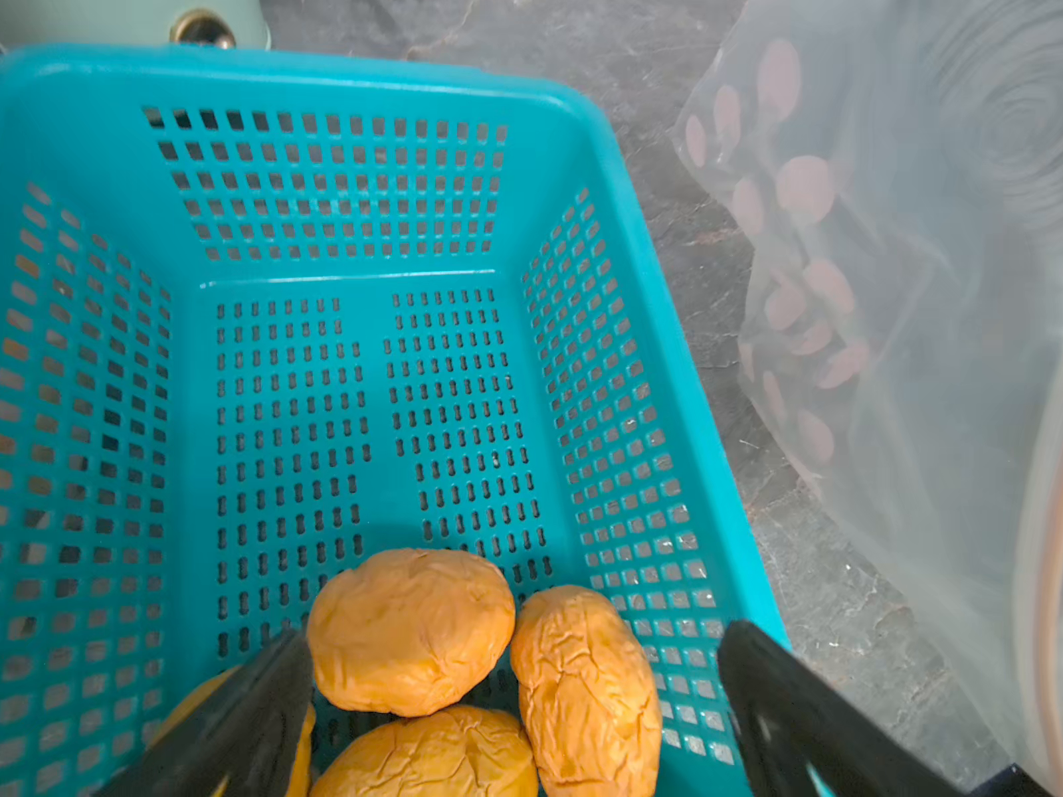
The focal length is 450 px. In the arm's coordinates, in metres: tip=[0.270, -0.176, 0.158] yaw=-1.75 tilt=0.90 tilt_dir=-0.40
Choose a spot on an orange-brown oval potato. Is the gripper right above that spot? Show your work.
Orange-brown oval potato: pixel (450, 754)
Where the gripper would land: (448, 630)
Offset right in the picture ≈ 0.003 m
Offset up in the picture ≈ -0.041 m
Picture right, in the arm's axes = (cos(yaw), sin(yaw)) = (cos(-1.75), sin(-1.75)) = (-0.178, -0.984)
Picture up, in the arm's axes = (-sin(yaw), cos(yaw)) = (0.984, -0.178)
Move = offset right × picture right + offset up × picture up = 0.003 × (-0.178, -0.984) + (-0.041) × (0.984, -0.178) = (-0.041, 0.004) m
Goal = tip + move = (0.270, -0.176) + (-0.041, 0.004) = (0.229, -0.172) m
Length of the move = √((-0.041)² + 0.004²) = 0.041 m
Lined up (within 0.02 m)? 0.041 ≥ 0.02, so no
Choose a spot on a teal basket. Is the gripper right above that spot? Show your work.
Teal basket: pixel (308, 336)
Where the gripper would land: (448, 630)
Offset right in the picture ≈ -0.083 m
Offset up in the picture ≈ 0.146 m
Picture right, in the arm's axes = (cos(yaw), sin(yaw)) = (cos(-1.75), sin(-1.75)) = (-0.178, -0.984)
Picture up, in the arm's axes = (-sin(yaw), cos(yaw)) = (0.984, -0.178)
Move = offset right × picture right + offset up × picture up = -0.083 × (-0.178, -0.984) + 0.146 × (0.984, -0.178) = (0.158, 0.056) m
Goal = tip + move = (0.270, -0.176) + (0.158, 0.056) = (0.428, -0.120) m
Length of the move = √(0.158² + 0.056²) = 0.168 m
Lined up (within 0.02 m)? 0.168 ≥ 0.02, so no
